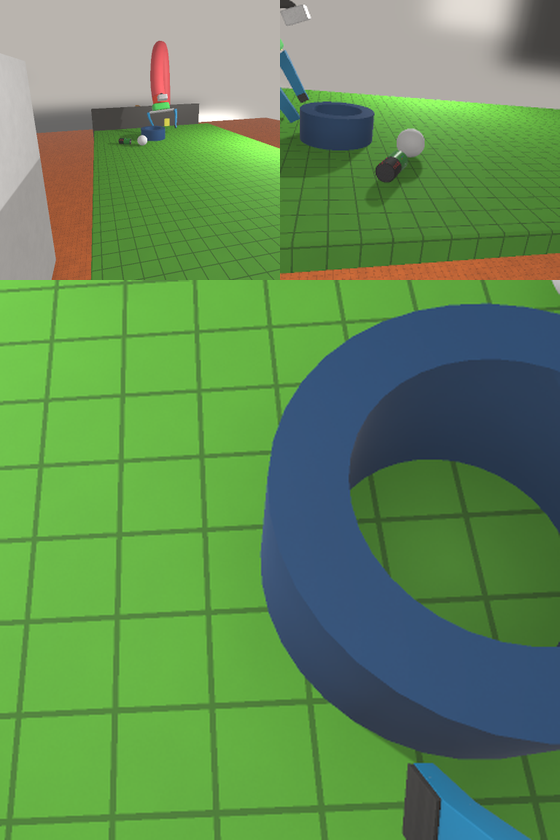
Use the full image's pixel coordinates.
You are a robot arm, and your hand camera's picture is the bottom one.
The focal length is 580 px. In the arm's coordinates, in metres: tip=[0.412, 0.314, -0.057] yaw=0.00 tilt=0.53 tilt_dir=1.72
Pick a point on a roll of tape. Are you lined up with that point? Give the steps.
Roll of tape: at (546, 440)
Spot straight below the gripper: (192, 793)
Gap right in the image ≈ 0.102 m
Gap up in the image ≈ 0.096 m
Image right, in the arm's axes = (cos(yaw), sin(yaw)) = (cos(0.00), sin(0.00)) = (1.000, 0.000)
Image up, in the arm's axes = (-sin(yaw), cos(yaw)) = (0.000, 1.000)
Move = gap right · image right + gap up · image up = 0.102 · (1.000, 0.000) + 0.096 · (0.000, 1.000) = (0.102, 0.096) m
New position = tip + move = (0.412, 0.314) + (0.102, 0.096) = (0.514, 0.410) m
Distance to move = √(0.102² + 0.096²) = 0.140 m
Lined up (within 0.02 m)? 0.140 ≥ 0.02, so no
